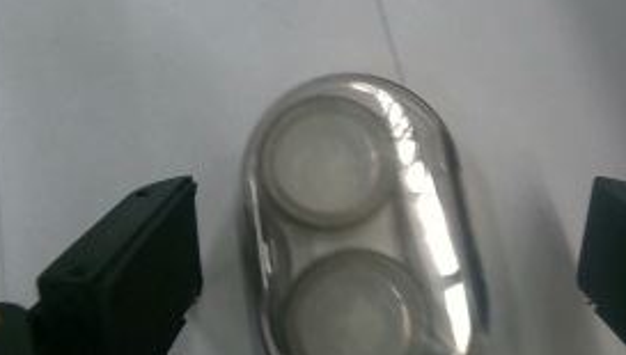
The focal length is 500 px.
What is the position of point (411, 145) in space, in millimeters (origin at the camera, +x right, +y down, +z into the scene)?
(19, -6, 94)

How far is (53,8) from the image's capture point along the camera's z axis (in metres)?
0.123

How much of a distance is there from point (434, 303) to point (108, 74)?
8.9cm

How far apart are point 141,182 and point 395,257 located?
0.059 meters

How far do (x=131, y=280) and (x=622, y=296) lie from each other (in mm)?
76

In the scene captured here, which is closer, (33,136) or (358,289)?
(358,289)

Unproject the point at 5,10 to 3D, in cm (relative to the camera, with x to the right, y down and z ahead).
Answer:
(-7.3, -4.0, 12.3)

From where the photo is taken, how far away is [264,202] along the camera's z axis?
0.094 m

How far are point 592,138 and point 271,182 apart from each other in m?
0.076

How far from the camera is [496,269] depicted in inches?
4.17

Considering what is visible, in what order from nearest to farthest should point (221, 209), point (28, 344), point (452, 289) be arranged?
point (28, 344), point (452, 289), point (221, 209)

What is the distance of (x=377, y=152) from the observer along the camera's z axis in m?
0.094

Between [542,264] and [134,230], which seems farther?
[542,264]

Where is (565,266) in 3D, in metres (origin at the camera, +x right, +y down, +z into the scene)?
(0.055, 0.020, 0.106)

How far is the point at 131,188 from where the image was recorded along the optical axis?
0.112 meters

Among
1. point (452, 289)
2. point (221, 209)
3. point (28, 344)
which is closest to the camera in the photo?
point (28, 344)

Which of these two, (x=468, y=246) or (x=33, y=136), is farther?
(x=33, y=136)

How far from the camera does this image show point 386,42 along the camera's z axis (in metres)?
0.120

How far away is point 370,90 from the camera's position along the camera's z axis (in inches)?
3.85

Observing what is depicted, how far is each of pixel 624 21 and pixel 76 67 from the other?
134 millimetres

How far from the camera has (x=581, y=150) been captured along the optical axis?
4.42 inches

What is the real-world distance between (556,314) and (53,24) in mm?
133

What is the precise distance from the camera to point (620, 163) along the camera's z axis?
0.365 feet
